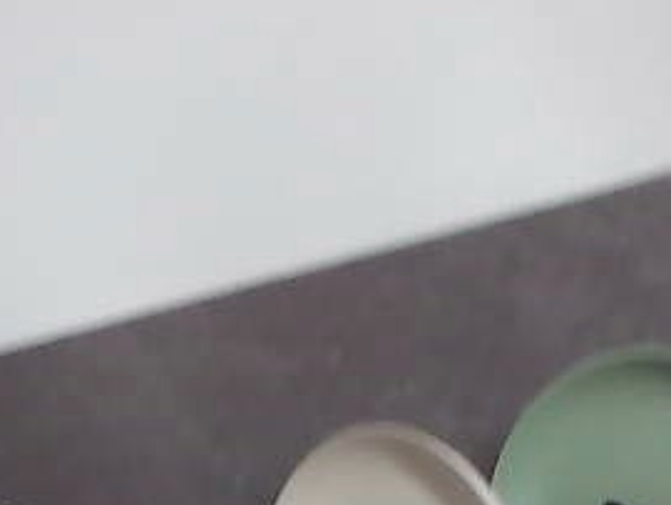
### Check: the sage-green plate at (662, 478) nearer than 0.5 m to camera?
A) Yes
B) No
B)

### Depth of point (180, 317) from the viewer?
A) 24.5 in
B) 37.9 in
B)

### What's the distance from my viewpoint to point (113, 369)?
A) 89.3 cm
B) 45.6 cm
A)

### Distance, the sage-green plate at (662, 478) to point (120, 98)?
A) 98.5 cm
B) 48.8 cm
B)

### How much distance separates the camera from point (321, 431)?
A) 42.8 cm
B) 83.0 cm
B)

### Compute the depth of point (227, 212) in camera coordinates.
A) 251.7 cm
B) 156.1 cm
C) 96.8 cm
C)

